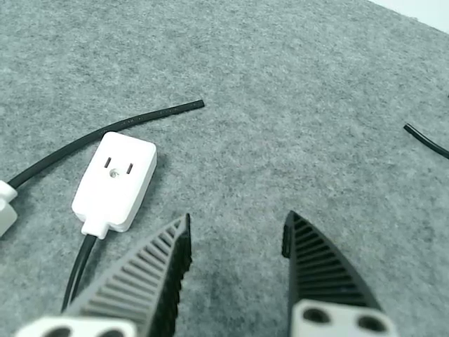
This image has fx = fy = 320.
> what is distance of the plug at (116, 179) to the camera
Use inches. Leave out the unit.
6.3
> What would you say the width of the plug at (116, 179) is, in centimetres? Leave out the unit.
3.1
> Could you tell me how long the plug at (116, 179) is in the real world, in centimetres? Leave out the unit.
5.4
